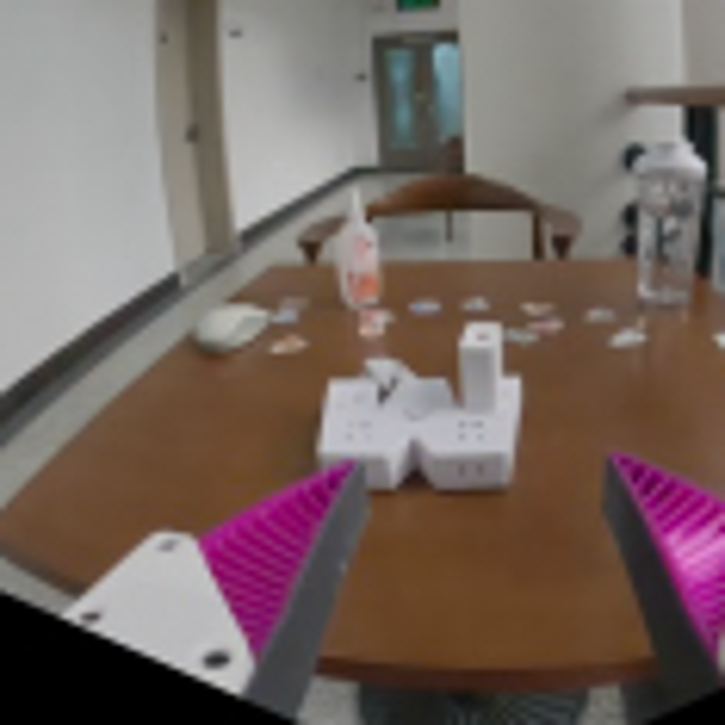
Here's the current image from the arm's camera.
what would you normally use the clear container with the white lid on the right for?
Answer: it looks like a bottle for holding and carrying drinks.
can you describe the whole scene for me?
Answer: a gripper with magenta ribbed fingers is reaching over a brown table that has a blocky white object in the middle. behind that are a white mouse-like object, a couple of bottles and a scattering of small flat pieces. further back there's a chair, white walls and a hallway leading to a door.
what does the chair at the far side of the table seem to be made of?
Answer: it looks like it's made of brown wood.
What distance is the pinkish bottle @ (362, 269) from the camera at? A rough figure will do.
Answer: It's 0.7 m away.
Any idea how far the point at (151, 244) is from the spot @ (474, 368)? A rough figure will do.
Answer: Straight line: 3.1 m.
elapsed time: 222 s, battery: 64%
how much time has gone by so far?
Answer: 222 seconds have gone by.
